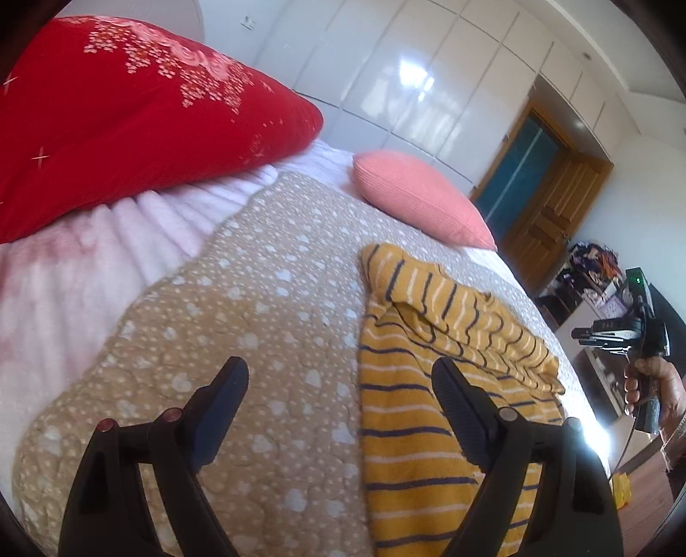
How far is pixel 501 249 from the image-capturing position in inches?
115.75

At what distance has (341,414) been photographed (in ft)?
0.583

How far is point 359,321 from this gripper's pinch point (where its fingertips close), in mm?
144

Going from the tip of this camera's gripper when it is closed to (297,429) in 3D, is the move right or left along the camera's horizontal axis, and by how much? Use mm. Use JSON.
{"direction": "left", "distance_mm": 27}

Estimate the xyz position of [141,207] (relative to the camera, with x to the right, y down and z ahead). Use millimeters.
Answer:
(-236, -95, 238)

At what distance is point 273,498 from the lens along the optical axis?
10.7cm

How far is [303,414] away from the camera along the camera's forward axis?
16.4 centimetres

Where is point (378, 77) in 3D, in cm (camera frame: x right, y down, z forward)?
(29.8, -161.3, 154.1)

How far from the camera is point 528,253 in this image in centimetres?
241.5

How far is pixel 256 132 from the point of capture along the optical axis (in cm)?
35.0

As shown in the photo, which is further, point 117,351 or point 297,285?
point 297,285

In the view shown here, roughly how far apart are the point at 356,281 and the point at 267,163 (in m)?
0.339

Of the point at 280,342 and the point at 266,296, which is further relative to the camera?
the point at 266,296

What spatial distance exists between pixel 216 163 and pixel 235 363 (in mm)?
330

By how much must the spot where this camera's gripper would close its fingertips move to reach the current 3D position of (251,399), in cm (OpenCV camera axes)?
(-5.8, 3.8, 2.4)

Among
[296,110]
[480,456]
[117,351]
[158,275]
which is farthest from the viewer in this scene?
[296,110]

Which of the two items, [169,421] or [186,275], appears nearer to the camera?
[169,421]

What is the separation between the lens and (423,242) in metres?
0.550

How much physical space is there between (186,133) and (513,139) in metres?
3.393

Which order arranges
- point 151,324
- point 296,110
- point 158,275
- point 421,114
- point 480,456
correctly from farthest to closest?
point 421,114, point 296,110, point 158,275, point 151,324, point 480,456

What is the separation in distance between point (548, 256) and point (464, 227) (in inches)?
94.52

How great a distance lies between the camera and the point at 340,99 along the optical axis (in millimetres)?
1686

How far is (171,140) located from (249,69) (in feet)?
0.765

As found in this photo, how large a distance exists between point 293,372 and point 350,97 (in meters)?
2.139

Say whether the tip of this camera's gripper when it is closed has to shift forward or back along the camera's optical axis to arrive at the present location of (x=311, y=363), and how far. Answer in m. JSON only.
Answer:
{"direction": "forward", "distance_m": 0.073}

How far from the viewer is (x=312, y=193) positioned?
18.35 inches

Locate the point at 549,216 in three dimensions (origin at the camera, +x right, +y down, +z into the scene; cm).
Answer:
(236.8, -79.9, 220.7)
